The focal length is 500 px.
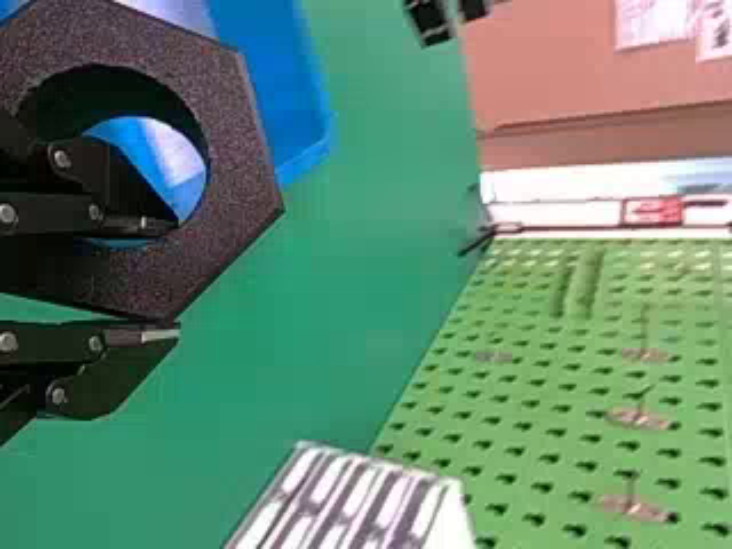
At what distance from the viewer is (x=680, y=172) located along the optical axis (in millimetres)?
2796

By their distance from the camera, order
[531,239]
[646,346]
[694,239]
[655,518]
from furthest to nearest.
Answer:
[531,239] → [694,239] → [646,346] → [655,518]

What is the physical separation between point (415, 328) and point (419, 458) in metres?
0.25

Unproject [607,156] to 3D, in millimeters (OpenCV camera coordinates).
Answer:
(1189, -581, 2400)

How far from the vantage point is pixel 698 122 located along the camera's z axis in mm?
2159

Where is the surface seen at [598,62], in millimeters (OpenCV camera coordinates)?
(1064, -971, 2231)

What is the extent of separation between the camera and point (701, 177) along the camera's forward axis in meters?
2.76

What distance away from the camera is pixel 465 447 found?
75.2cm

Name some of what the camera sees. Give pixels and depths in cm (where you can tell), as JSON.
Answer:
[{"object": "nut", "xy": [223, 181]}, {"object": "bin", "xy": [284, 78], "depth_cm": 49.2}]

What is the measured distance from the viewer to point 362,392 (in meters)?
0.78

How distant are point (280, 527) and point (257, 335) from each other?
8.34 inches

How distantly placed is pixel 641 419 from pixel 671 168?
8.652 ft

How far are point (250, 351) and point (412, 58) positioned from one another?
0.63 meters

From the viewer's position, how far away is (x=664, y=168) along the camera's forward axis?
281.5 centimetres

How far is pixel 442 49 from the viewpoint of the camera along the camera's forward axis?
102.1cm

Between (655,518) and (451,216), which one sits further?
(451,216)

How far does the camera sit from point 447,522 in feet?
1.70

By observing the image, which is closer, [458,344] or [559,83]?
[458,344]
